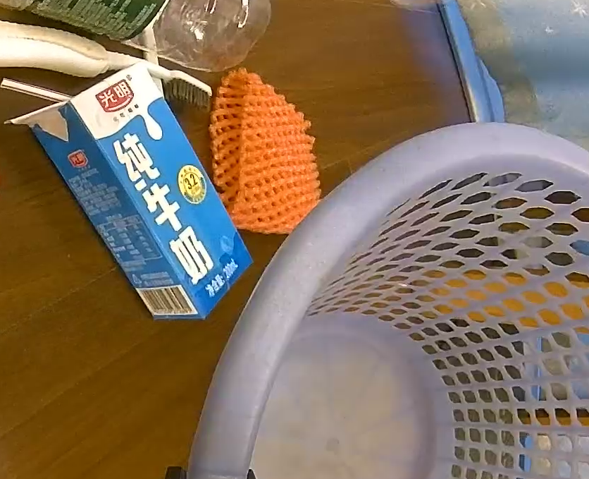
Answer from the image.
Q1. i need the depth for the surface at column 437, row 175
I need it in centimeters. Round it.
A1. About 12 centimeters.

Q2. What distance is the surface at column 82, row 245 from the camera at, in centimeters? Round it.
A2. About 24 centimeters.

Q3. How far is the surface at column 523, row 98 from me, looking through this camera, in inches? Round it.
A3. About 27 inches.

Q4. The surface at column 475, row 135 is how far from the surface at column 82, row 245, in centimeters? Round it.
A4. About 18 centimeters.

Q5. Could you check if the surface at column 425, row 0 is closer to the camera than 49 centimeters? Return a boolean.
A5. False

